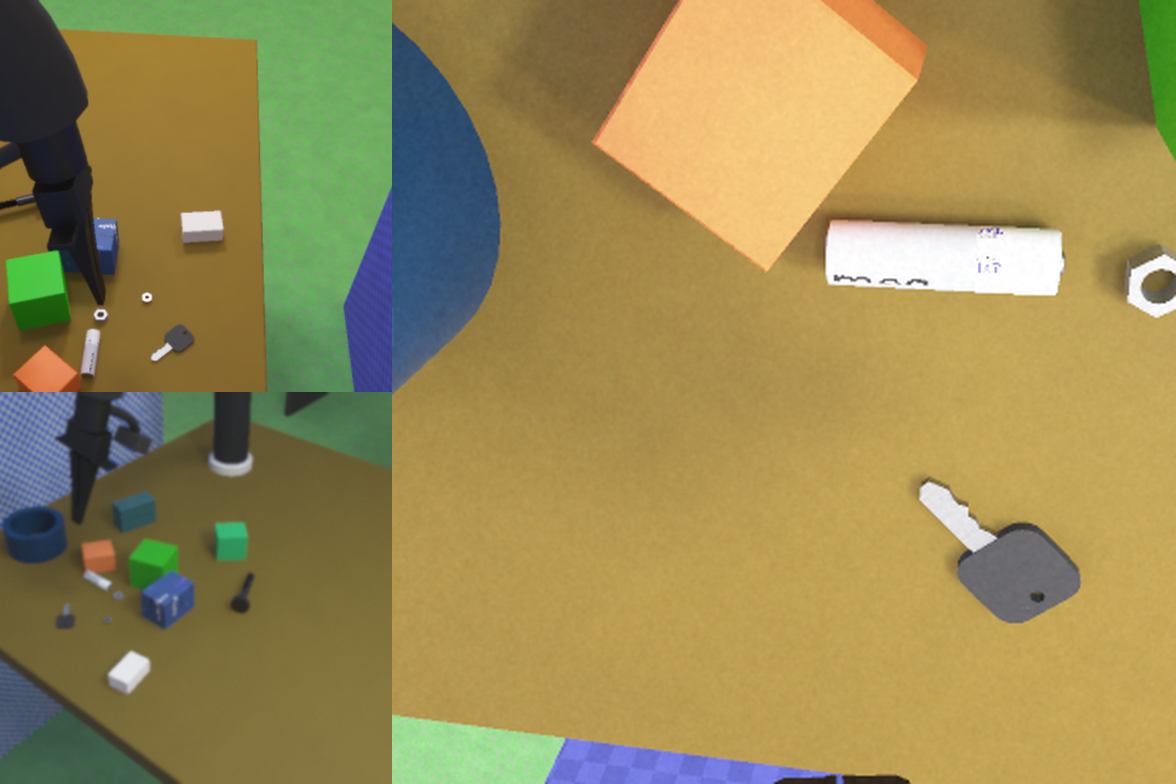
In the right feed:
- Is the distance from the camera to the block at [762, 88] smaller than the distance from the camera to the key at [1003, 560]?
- yes
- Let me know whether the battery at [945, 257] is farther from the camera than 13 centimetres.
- yes
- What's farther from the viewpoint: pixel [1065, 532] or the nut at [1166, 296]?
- pixel [1065, 532]
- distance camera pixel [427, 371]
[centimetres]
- 26.0 centimetres
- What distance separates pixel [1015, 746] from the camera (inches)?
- 11.4 inches
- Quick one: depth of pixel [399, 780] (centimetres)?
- 183.4 centimetres
